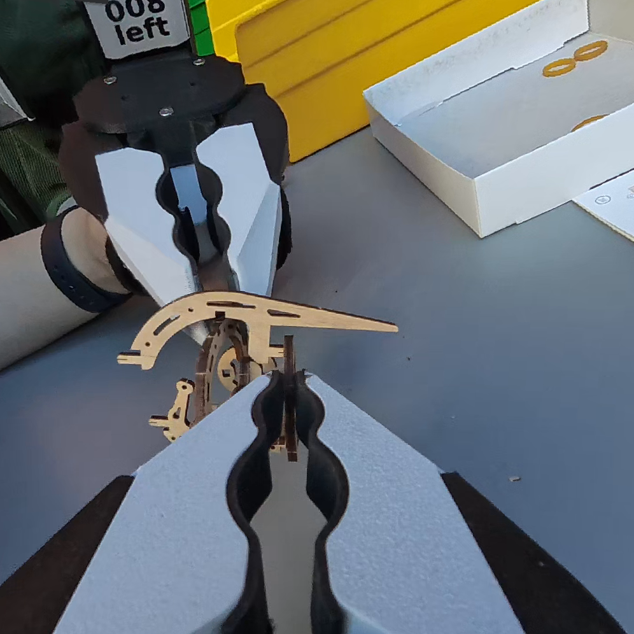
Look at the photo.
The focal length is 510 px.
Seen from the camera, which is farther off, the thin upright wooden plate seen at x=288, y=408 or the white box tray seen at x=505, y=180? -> The white box tray is the more distant one.
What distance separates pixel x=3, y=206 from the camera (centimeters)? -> That's 73 cm.
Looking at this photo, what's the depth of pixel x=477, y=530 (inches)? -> Approximately 3 in.
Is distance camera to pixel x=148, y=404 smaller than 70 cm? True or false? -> true
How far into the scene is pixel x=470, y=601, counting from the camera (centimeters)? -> Somewhere near 7 cm.
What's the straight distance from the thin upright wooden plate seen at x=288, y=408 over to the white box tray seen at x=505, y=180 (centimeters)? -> 19 cm or so.
